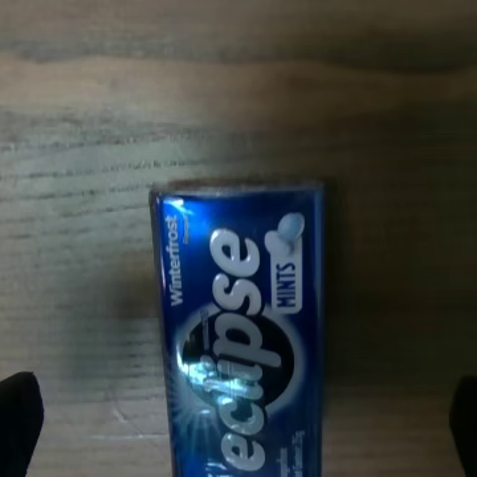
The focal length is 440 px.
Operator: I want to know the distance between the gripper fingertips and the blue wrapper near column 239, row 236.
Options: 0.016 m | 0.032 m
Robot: 0.032 m
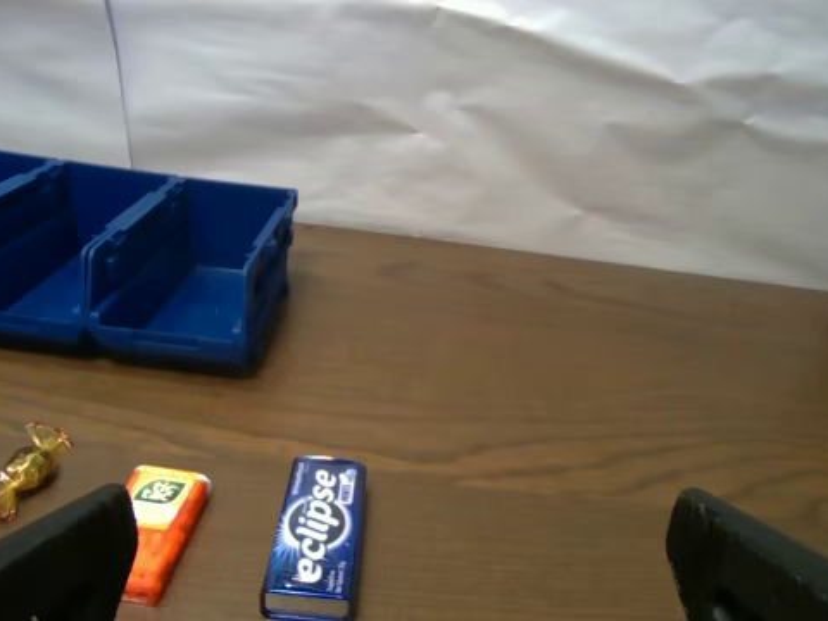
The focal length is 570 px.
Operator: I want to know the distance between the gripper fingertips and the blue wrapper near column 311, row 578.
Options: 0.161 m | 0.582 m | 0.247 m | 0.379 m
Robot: 0.161 m
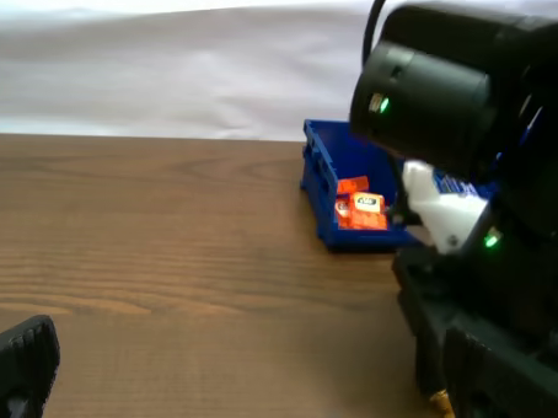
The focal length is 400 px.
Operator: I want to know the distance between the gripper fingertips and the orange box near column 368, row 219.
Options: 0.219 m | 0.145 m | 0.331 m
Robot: 0.331 m
